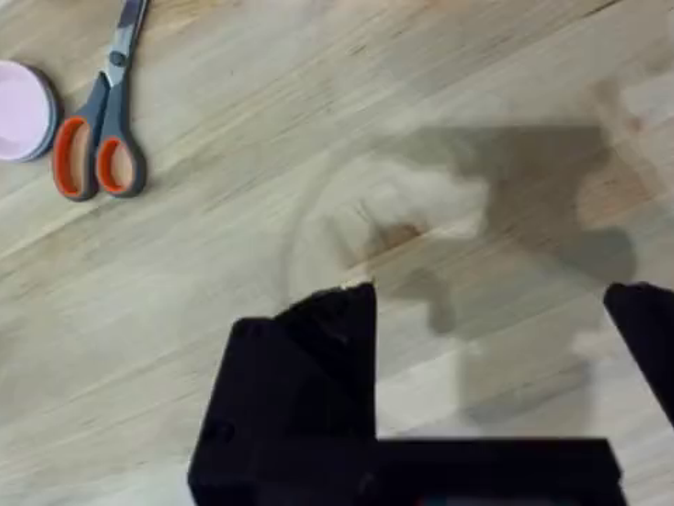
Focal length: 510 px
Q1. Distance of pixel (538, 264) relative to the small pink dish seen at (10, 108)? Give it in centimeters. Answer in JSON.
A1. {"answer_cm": 44.4}

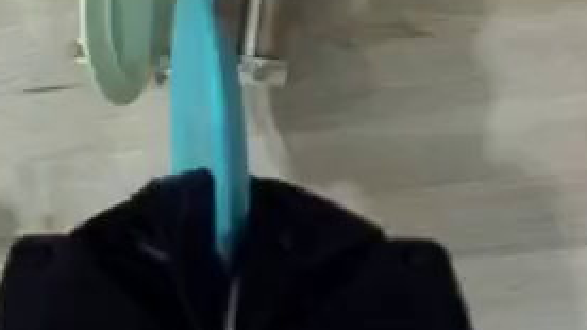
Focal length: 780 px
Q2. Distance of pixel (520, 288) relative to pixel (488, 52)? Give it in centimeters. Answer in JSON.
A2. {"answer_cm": 14.4}

